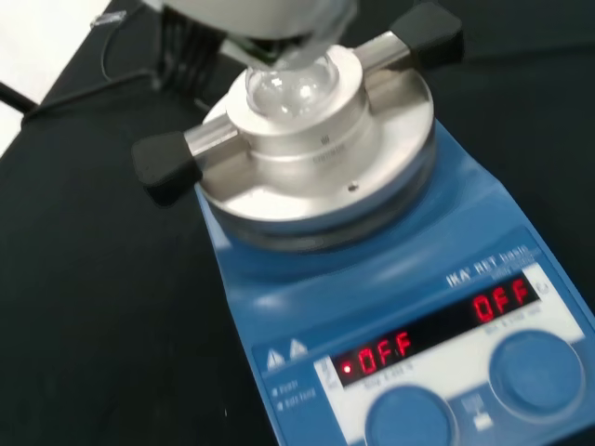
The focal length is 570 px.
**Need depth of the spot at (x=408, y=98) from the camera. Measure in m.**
0.317 m

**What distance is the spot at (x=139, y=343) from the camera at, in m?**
0.374 m

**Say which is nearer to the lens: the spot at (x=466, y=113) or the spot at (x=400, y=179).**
the spot at (x=400, y=179)

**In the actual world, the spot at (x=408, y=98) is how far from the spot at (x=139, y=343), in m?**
0.229 m

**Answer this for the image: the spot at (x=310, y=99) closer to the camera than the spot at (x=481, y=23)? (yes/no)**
yes

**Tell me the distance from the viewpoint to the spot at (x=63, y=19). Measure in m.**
0.818 m

